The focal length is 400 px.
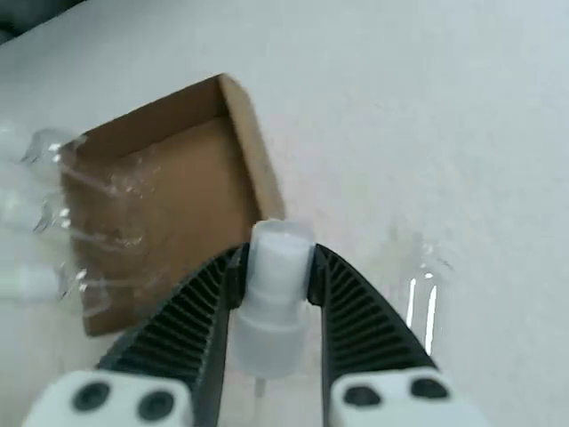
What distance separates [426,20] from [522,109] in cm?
10.0

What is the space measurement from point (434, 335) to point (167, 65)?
31.9 centimetres

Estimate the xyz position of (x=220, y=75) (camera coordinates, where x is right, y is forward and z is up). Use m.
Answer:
(-0.055, 0.310, 0.107)

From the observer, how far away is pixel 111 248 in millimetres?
341

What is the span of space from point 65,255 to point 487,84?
0.370m

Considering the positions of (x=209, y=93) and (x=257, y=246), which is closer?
(x=257, y=246)

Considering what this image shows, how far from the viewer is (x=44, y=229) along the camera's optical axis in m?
0.368

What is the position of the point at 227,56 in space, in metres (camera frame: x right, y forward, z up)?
(-0.056, 0.353, 0.138)

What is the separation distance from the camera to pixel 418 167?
0.289m

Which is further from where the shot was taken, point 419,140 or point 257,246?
point 419,140

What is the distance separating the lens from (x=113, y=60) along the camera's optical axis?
391 mm

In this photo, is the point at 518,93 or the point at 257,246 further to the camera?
the point at 518,93

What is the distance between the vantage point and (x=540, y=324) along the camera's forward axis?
251 mm

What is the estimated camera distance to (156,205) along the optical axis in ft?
1.118

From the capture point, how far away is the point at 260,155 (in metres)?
0.310

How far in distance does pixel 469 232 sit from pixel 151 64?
12.26 inches

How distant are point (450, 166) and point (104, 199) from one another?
0.286 m

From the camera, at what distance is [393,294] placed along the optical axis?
277 millimetres

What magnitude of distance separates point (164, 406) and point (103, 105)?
1.218ft

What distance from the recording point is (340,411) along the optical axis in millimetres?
72

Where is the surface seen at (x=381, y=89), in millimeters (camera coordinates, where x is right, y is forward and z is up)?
(70, 308, 95)
